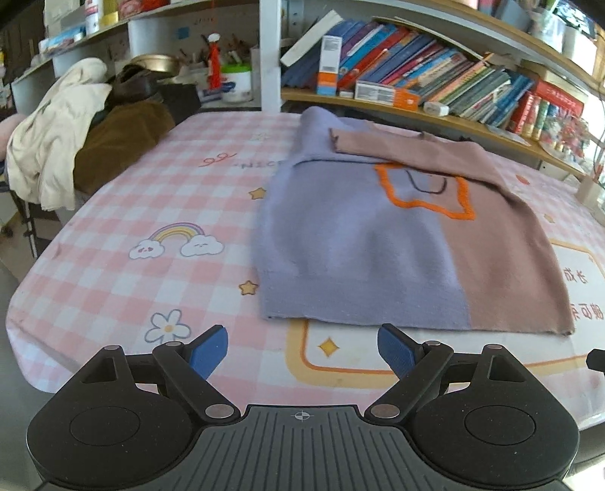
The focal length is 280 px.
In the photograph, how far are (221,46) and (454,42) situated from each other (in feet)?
2.03

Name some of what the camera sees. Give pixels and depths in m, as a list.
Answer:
- tabletop [151, 212]: 0.307 m
- sweater [397, 242]: 0.266 m

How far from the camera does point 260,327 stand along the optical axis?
0.694ft

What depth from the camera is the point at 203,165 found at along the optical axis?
0.39 m

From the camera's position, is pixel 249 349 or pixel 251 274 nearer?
pixel 249 349

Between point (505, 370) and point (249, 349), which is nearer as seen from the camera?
point (505, 370)

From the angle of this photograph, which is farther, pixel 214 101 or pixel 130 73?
pixel 214 101

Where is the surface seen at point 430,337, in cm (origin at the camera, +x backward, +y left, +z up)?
(-20.7, -10.3, -6.3)

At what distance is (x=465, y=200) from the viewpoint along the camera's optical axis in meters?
0.34

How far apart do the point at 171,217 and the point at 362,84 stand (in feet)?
1.62

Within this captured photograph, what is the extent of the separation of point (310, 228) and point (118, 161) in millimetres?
345

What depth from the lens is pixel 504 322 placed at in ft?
0.69

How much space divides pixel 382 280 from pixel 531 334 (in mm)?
169

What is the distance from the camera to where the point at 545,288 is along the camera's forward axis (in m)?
0.24

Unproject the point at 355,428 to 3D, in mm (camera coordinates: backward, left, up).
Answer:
(-54, -11, -37)

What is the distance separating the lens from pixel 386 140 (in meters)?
0.42

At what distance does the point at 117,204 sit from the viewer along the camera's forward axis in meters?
0.32

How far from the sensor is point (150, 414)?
53 mm
